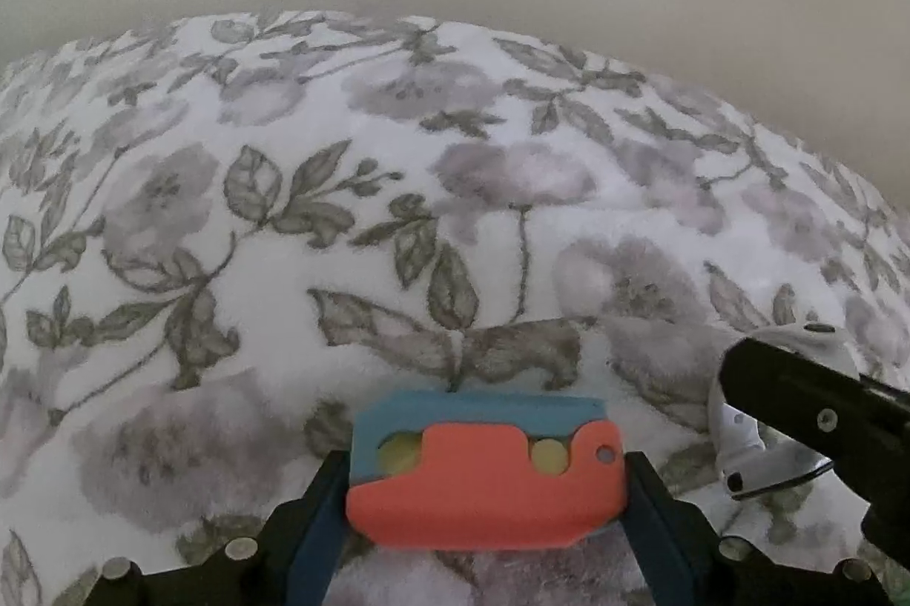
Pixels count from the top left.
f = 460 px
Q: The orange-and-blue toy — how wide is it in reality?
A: About 0.040 meters
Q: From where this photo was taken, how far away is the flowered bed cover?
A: About 0.144 meters
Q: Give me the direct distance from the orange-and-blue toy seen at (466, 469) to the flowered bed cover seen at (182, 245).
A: About 0.135 meters
